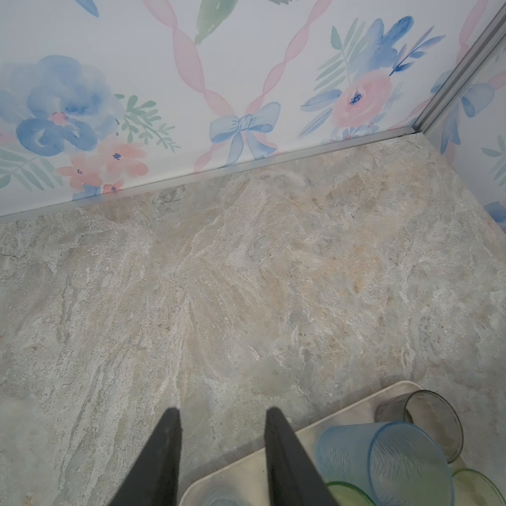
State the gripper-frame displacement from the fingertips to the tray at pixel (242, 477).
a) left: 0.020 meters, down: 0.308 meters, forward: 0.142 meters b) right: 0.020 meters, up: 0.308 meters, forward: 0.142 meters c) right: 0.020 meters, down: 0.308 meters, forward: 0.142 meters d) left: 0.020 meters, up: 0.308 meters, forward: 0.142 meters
c) right: 0.020 meters, down: 0.308 meters, forward: 0.142 meters
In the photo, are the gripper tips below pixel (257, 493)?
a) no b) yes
a) no
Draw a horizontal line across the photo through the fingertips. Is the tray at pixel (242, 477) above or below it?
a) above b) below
b) below
